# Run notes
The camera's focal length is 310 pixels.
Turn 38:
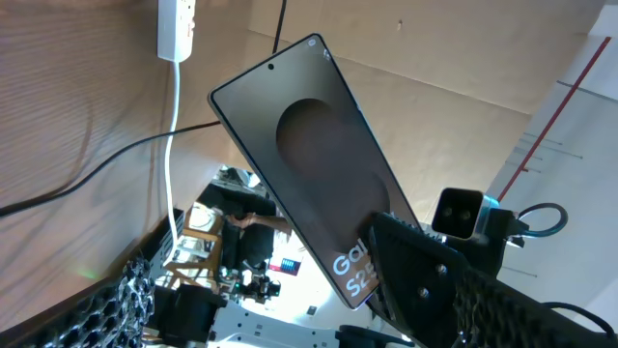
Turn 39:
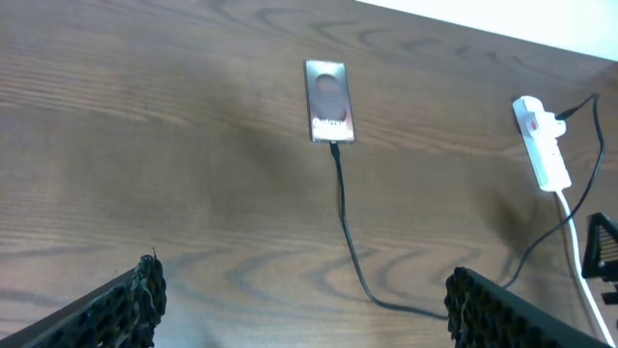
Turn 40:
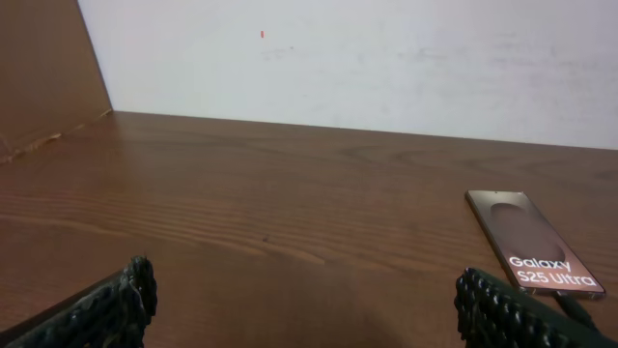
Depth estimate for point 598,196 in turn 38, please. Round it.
275 centimetres.
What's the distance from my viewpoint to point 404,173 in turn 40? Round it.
47 centimetres.
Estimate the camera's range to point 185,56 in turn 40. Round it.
60 centimetres.
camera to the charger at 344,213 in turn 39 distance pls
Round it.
48 centimetres.
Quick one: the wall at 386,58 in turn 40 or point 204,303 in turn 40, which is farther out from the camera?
The wall at 386,58 in turn 40.
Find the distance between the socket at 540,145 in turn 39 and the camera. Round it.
62 centimetres.
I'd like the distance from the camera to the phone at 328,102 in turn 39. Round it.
54 centimetres.
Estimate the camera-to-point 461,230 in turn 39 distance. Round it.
53 centimetres.
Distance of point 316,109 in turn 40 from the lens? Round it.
61 centimetres.
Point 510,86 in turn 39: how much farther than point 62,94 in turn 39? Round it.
27 centimetres.
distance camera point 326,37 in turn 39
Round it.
61 centimetres.
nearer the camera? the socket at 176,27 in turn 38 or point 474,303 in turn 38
Point 474,303 in turn 38.
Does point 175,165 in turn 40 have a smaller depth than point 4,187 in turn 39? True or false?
False.
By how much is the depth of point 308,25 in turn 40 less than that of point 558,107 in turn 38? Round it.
203 centimetres.
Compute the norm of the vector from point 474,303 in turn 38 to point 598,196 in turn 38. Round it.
365 centimetres.
